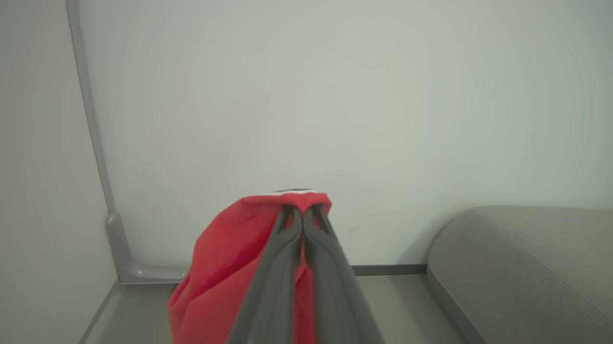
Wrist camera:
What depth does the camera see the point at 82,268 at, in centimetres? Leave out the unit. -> 42.1
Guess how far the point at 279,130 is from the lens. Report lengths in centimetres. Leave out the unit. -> 51.4
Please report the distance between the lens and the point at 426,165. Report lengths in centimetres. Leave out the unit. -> 61.3
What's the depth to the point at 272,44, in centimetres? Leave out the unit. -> 43.5
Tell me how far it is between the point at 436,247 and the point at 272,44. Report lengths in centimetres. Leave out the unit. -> 70.3
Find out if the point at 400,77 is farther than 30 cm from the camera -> Yes.
